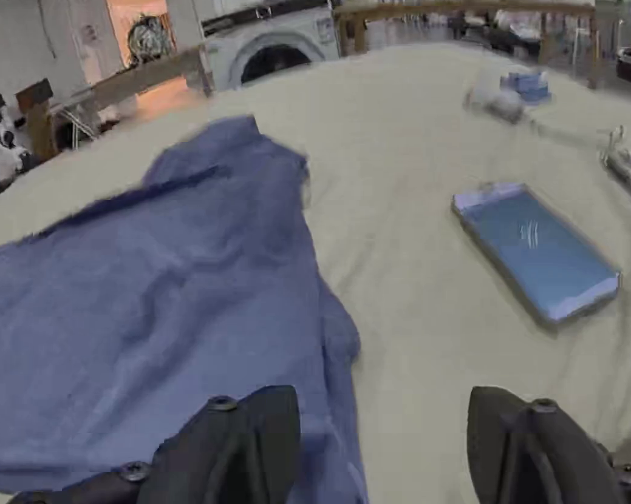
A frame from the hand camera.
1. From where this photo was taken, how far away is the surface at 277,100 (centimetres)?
around 73.6 centimetres
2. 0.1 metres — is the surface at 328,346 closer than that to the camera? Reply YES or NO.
NO
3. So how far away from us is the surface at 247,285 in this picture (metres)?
around 0.270 metres
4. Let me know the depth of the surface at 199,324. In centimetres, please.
around 25.4 centimetres
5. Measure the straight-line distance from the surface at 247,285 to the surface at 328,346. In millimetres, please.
around 93 millimetres
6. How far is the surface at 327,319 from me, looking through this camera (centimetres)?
around 22.4 centimetres
